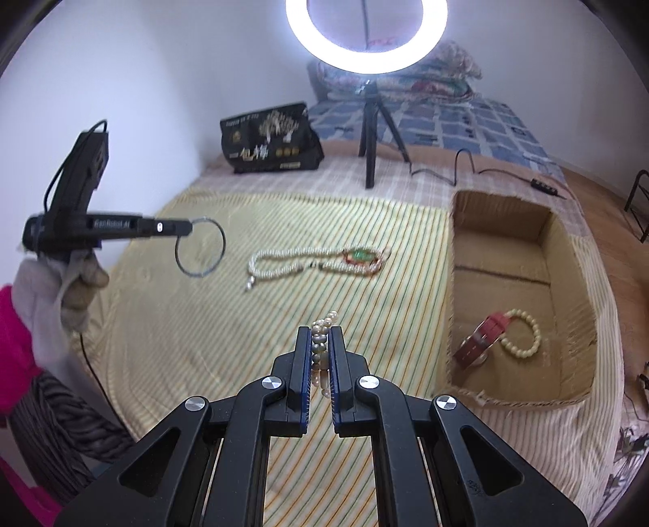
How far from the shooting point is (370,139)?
1.319 feet

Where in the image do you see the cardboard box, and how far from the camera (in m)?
(503, 292), 0.241 m

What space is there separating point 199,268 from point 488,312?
413 millimetres

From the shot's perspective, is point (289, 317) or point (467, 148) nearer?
point (289, 317)

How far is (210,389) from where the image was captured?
0.797 ft

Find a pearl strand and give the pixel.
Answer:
(323,328)

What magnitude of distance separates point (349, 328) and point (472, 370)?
140 millimetres

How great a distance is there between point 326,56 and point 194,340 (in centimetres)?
49.4

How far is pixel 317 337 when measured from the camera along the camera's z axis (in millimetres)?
116

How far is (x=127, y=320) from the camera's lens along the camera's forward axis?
1.089 feet

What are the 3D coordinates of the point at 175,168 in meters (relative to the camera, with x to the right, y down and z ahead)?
(-0.389, -0.273, 0.554)

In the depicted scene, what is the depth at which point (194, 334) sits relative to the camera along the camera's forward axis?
0.296 meters

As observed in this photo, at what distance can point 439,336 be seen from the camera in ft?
0.769

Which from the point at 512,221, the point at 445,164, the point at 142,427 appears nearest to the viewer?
the point at 142,427

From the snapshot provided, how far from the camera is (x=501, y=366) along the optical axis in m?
0.189

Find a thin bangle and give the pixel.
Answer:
(200, 248)

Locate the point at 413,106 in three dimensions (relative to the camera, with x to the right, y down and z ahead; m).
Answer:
(0.390, -0.678, 0.821)

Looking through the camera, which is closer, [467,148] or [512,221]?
[512,221]

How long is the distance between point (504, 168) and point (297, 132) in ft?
1.548

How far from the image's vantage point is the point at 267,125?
1.553 feet
